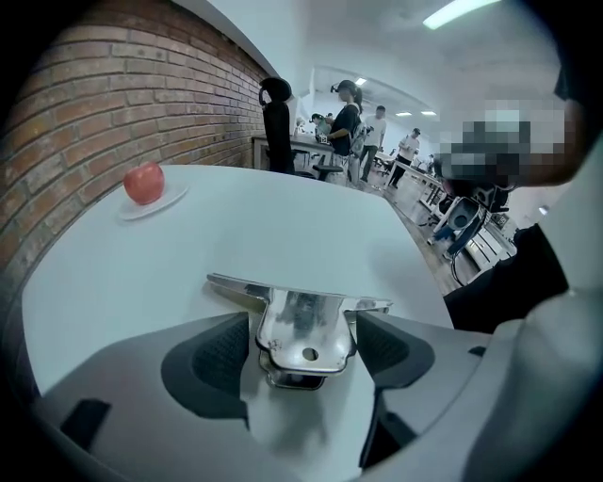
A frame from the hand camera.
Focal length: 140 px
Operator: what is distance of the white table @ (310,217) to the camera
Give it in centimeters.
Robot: Depth: 23.2 cm.
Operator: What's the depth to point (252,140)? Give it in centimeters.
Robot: Estimated at 122.7 cm.
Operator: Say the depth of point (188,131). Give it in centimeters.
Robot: The depth is 48.3 cm.
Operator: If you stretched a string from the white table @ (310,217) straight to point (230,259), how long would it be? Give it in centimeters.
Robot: ~13.9 cm
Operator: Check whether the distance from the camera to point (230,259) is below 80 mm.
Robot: no
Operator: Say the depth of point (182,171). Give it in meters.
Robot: 0.320 m from the camera.
